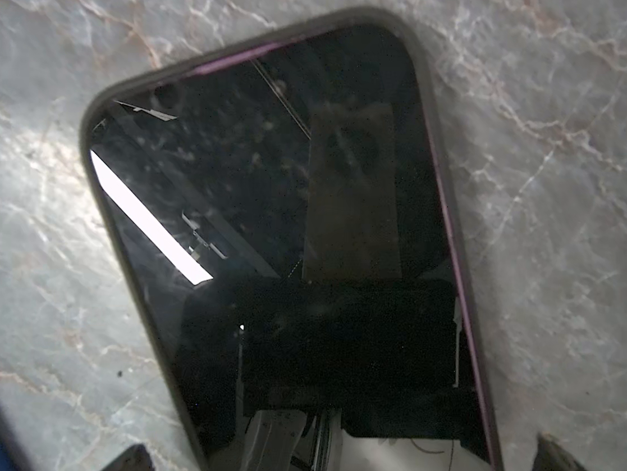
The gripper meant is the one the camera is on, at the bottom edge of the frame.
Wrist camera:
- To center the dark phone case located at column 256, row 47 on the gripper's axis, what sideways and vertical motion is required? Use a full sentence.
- To line the gripper up with the dark phone case located at column 256, row 47 in its own frame, it should move 17 mm to the left and 87 mm up.
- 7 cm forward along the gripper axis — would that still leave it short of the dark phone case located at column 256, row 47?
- no
